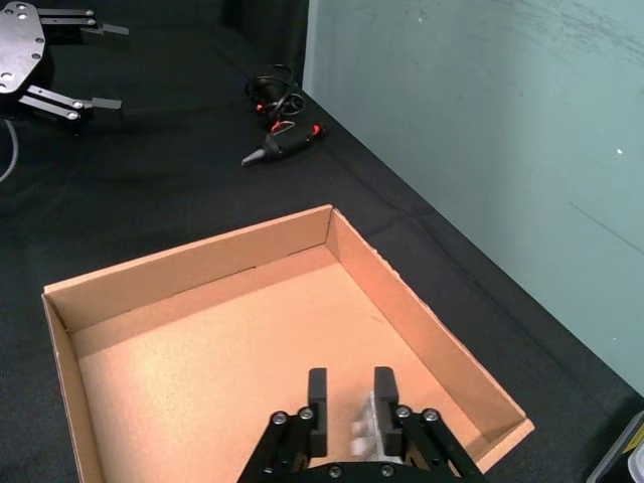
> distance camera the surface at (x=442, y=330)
25.1 cm
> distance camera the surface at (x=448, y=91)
68.2 cm
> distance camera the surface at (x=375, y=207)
39.1 cm
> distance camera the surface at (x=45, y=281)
27.2 cm
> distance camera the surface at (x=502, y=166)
62.8 cm
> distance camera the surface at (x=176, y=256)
25.8 cm
